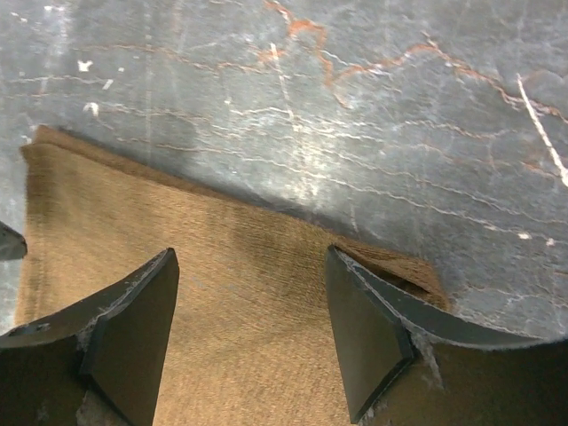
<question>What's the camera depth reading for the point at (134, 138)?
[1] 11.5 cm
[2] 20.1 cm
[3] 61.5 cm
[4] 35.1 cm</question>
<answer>2</answer>
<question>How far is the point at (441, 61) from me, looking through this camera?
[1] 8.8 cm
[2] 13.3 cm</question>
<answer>2</answer>
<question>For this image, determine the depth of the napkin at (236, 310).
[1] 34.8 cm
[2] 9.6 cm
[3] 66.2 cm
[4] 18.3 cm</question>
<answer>4</answer>
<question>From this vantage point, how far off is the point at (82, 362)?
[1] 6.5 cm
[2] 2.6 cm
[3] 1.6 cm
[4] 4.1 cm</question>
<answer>1</answer>
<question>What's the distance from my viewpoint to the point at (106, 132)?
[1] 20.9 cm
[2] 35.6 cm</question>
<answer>1</answer>
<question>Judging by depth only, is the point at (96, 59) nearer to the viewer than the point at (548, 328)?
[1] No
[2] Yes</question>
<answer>1</answer>
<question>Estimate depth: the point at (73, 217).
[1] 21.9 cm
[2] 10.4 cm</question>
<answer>1</answer>
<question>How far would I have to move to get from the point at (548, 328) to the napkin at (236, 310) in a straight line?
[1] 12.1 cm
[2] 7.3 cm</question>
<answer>1</answer>
